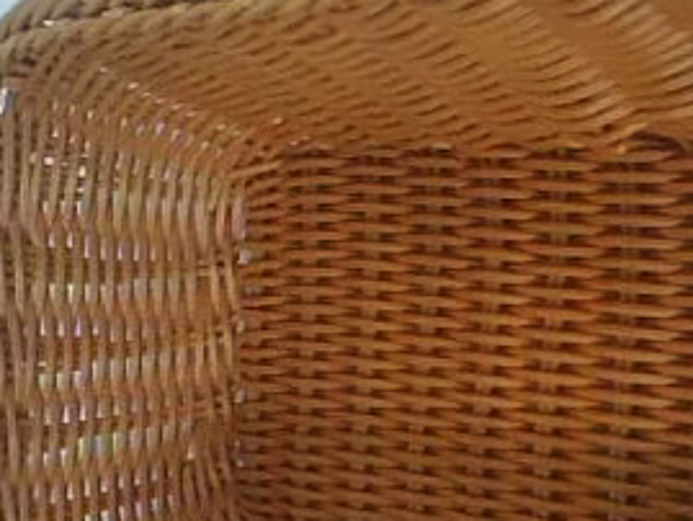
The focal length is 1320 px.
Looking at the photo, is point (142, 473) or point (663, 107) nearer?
point (663, 107)

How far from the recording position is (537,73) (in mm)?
290

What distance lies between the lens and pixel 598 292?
31.6 cm

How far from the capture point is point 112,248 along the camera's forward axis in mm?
387

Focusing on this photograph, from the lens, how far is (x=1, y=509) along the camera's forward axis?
0.37 meters

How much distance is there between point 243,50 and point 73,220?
0.287 feet

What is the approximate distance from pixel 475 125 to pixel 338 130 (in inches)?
1.94

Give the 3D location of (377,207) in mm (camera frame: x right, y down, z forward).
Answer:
(9, -15, 366)

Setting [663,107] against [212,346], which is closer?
[663,107]

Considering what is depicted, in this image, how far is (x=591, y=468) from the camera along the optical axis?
12.32 inches

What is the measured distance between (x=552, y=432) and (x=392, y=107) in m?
0.09

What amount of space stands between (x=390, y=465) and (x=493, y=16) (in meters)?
0.14

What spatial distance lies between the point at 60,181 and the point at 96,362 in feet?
0.17

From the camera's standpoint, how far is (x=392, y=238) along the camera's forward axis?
0.36 m

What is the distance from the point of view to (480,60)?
0.955 ft

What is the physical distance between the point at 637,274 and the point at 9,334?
17.4 cm

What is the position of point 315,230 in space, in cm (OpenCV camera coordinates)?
(-0.9, -0.8, 38.0)

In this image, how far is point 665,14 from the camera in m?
0.25

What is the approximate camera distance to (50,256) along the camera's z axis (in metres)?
0.38

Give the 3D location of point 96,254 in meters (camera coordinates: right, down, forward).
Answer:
(-0.070, -0.001, 0.384)
